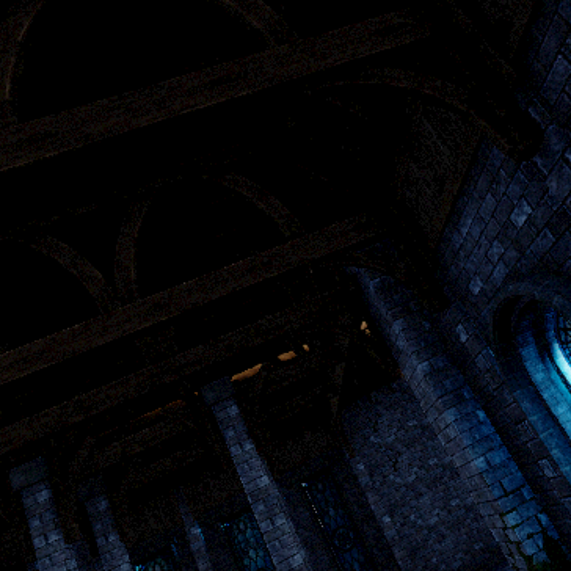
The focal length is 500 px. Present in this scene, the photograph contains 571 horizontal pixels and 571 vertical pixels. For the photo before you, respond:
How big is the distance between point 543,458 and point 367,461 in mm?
12619

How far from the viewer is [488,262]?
537 cm

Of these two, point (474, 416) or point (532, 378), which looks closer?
point (532, 378)

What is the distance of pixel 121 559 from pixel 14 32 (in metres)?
11.8

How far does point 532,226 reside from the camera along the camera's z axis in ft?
14.6

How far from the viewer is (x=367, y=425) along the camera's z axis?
711 inches

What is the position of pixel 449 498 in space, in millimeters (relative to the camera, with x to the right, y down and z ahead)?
(5849, 7527, 16693)

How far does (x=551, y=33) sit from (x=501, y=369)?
11.0 ft

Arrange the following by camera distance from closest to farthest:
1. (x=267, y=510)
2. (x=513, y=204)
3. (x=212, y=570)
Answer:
(x=513, y=204), (x=267, y=510), (x=212, y=570)

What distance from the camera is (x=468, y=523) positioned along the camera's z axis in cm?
1626

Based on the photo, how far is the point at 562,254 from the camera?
4.19 meters

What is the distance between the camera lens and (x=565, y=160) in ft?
12.2

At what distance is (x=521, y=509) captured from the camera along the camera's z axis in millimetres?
6229

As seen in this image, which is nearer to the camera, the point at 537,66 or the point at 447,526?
the point at 537,66

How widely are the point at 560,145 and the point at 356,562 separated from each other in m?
16.5

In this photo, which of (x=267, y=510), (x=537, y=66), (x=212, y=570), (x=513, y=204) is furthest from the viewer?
(x=212, y=570)

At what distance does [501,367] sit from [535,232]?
1.70 metres

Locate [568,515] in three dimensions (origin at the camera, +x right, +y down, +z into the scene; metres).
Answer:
(3.49, 2.82, 5.63)

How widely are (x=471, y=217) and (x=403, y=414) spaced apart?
1417 cm

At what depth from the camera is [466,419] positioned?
6.83 metres

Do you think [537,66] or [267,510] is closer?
[537,66]

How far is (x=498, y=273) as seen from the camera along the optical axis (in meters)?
5.26

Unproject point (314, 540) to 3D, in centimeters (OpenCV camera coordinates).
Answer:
(107, 877, 1657)
